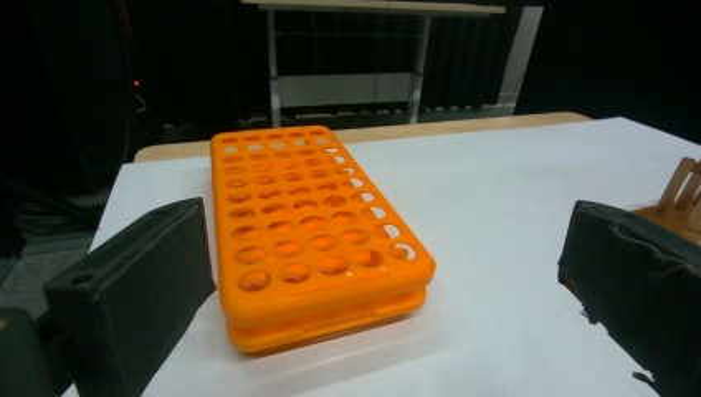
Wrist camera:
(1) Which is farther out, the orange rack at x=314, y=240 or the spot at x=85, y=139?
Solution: The spot at x=85, y=139
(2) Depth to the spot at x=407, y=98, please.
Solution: 197 centimeters
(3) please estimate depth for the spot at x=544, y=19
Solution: 135 centimeters
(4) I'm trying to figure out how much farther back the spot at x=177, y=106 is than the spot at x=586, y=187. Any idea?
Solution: 143 centimeters
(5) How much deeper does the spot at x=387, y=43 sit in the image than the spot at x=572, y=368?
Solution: 187 centimeters
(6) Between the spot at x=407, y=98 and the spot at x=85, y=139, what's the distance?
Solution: 147 centimeters
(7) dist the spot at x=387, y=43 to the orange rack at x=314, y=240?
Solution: 209 centimeters
